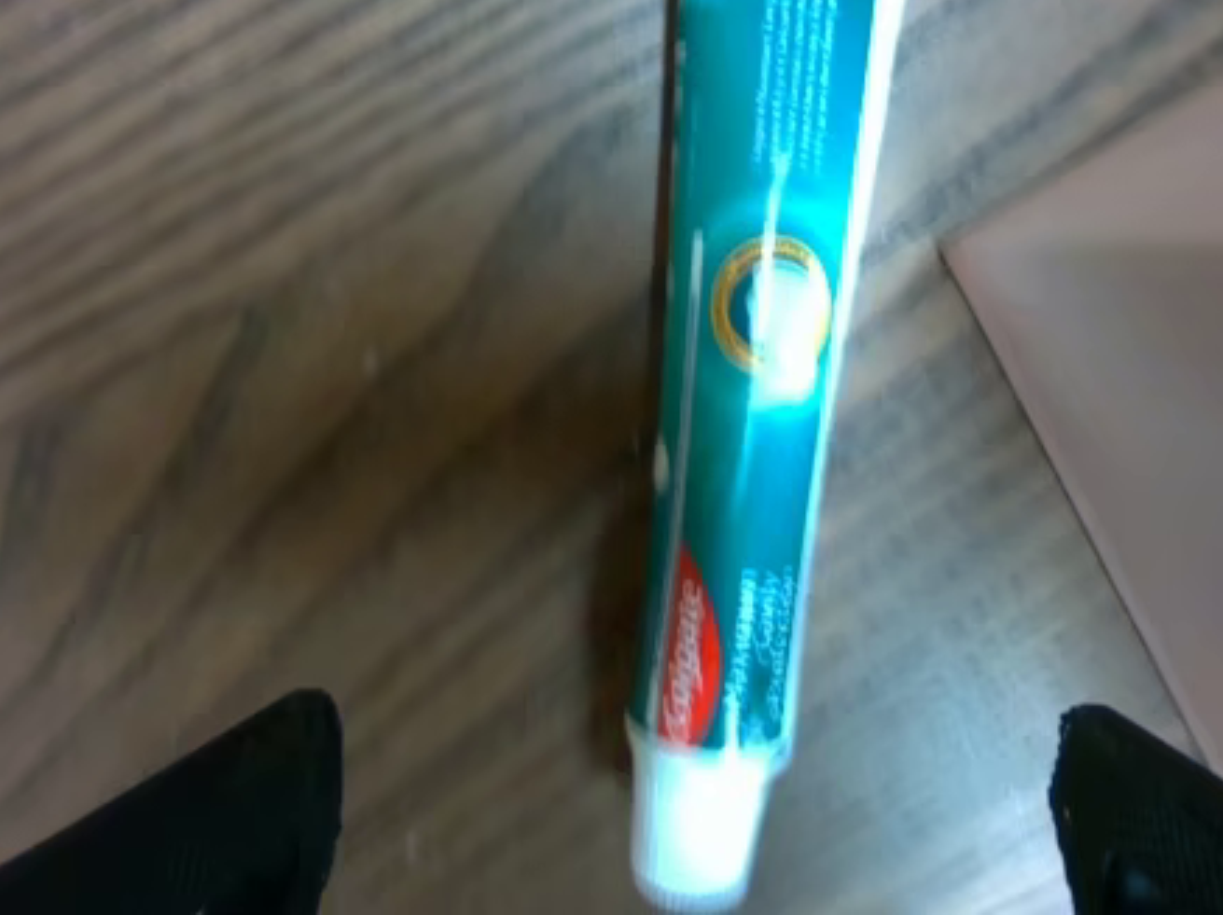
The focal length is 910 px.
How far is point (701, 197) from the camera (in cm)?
10.6
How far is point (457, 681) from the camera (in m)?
0.134
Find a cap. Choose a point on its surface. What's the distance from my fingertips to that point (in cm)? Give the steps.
Where the fingertips would meet: pixel (697, 736), depth ~ 9.5 cm
Cap: pixel (698, 790), depth ~ 11.8 cm
Ahead = object depth - fingertip depth = 11.8 - 9.5 = 2.3 cm
Right of the fingertips ~ 0.0 cm
Down from the fingertips ~ 1.5 cm
Distance = sqrt(ahead**2 + right**2 + down**2) = sqrt(2.3**2 + 0.0**2 + 1.5**2) = 2.7 cm
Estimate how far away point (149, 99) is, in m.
0.118
